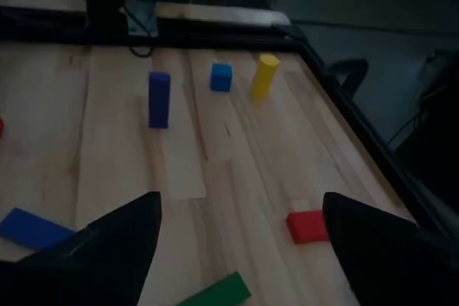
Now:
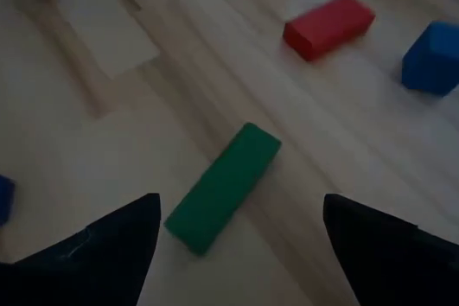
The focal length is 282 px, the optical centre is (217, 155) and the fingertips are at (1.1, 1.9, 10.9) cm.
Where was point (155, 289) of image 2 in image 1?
out of view
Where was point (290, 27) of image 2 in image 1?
[291, 217]
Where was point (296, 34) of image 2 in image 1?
[292, 223]
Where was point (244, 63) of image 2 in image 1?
[253, 226]
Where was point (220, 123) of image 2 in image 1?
[222, 263]
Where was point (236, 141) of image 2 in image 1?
[224, 282]
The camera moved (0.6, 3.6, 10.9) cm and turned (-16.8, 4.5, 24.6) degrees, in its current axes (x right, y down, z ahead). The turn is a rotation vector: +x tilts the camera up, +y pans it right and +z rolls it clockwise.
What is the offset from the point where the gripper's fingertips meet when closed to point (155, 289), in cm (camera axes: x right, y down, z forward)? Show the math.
Same point in image 1: out of view, so can't triangulate
Depth by eye ≈ 13.6 cm
Right of the camera = (x - centre x) × depth / focal length = (155 - 217) × 13.6 / 282 = -3.0 cm
Down from the camera = (y - centre y) × depth / focal length = (289 - 155) × 13.6 / 282 = 6.5 cm
Offset = (right, down, depth) - fingertips = (-3.0, 6.5, 13.6) - (1.1, 1.9, 10.9) = (-4.1, 4.6, 2.7) cm
Between the fingers? no
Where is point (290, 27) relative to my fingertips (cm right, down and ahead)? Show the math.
Same point in image 1: (291, 217)
Lens distortion: small
Without the rotation = (291, 217) rotated by (16.8, -4.5, -24.6) degrees = (269, 105)
Shift in y = 105 - 27 = 78 px
Pixels from centre = 105 - 155 = -50 px
Depth = (focal length × move down - pixels from centre × move ahead) / shift = (282 × 3.6 - (-50) × 10.9) / 78 = (1015.2 - (-545)) / 78 = 1560.2 / 78 = 20.0 cm
Right of the camera = (x - centre x) × depth / focal length = (290 - 217) × 20.0 / 282 = 5.2 cm
Down from the camera = (y - centre y) × depth / focal length = (27 - 155) × 20.0 / 282 = -9.1 cm
Offset = (right, down, depth) - fingertips = (5.2, -9.1, 20.0) - (1.1, 1.9, 10.9) = (4.1, -11.0, 9.1) cm
Between the fingers? no
